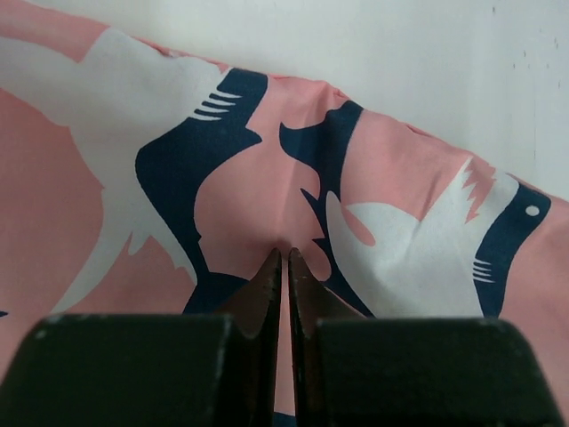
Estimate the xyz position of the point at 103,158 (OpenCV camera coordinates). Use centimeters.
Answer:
(-6.4, -1.9, 12.4)

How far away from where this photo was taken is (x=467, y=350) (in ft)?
0.107

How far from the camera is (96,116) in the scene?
12.2 cm

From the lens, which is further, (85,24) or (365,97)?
(365,97)

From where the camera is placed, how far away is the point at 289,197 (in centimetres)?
15.0

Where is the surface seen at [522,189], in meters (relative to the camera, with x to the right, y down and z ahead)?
(0.137, -0.013, 0.194)

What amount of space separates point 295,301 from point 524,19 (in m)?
0.324

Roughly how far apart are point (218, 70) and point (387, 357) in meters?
0.129

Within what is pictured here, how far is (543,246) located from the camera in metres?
0.200

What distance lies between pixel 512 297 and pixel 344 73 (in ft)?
0.526

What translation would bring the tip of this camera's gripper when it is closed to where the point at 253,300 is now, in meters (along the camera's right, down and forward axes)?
(-0.006, 0.005, -0.058)

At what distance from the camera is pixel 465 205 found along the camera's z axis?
183 millimetres

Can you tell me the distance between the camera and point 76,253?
120 mm

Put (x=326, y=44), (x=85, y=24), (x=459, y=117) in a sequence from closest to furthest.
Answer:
1. (x=85, y=24)
2. (x=326, y=44)
3. (x=459, y=117)

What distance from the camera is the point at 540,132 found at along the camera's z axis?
30.3 cm

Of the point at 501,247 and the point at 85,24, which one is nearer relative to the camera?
the point at 85,24

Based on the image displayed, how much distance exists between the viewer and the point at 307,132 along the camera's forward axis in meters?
0.152

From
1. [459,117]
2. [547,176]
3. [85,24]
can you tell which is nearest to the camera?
[85,24]

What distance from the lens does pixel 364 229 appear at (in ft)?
0.517

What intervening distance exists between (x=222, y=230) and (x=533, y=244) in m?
0.182

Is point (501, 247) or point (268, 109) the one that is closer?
point (268, 109)

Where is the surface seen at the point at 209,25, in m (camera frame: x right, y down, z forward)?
(-0.027, -0.071, 0.131)

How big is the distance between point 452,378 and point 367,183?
5.16 inches

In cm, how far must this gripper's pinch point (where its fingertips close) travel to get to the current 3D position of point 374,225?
4.7

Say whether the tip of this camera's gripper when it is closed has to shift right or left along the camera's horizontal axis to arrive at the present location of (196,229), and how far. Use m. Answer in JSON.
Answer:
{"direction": "left", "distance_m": 0.032}

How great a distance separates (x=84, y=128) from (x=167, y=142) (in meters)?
0.028

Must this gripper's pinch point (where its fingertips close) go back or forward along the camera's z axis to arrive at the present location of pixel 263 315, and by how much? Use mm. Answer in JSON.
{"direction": "back", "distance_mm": 68}
